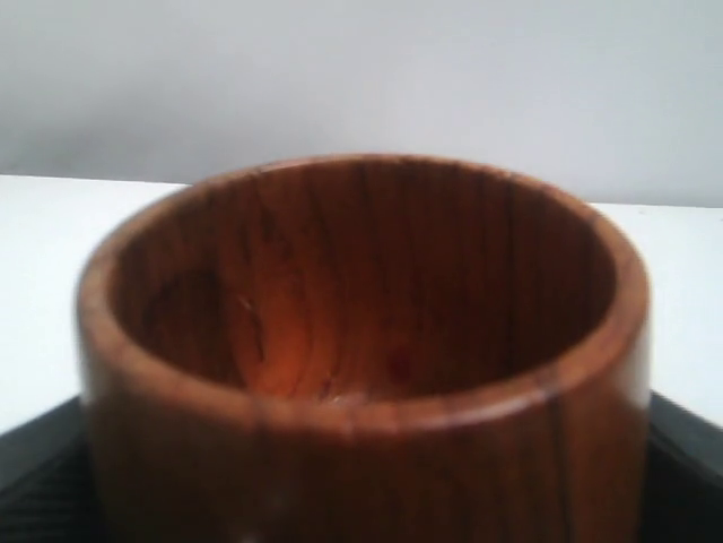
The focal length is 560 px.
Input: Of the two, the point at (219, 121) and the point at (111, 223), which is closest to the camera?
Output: the point at (111, 223)
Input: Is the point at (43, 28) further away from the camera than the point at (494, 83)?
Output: yes
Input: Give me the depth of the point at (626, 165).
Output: 33.5 cm
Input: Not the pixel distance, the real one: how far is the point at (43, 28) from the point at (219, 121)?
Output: 14.9 cm
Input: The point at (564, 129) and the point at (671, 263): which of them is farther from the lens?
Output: the point at (564, 129)
